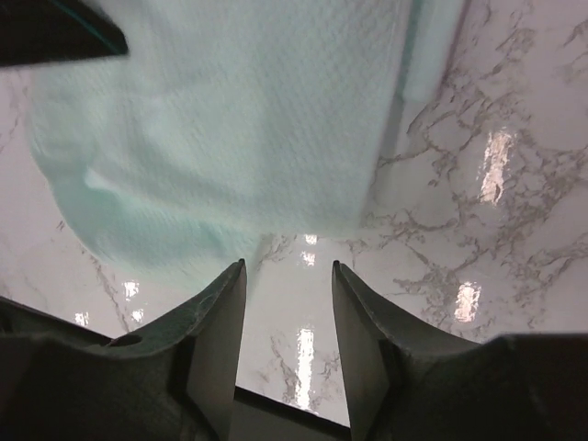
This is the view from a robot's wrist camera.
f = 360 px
**Question:** Does the point at column 175, row 298 or the point at column 363, row 341 sit farther from the camera?
**Answer:** point at column 175, row 298

**Question:** Please report the distance between the lens and the point at column 527, row 329. I need it in centimeters.
**Answer:** 17.2

**Question:** If you measured from the camera, how much farther would the point at column 167, row 269 be than the point at column 356, row 168 in centimeters?
**Answer:** 7.0

**Question:** Please determine how far apart the point at column 175, row 298 and the point at column 356, row 168 are. I need it in centimeters.
**Answer:** 16.6

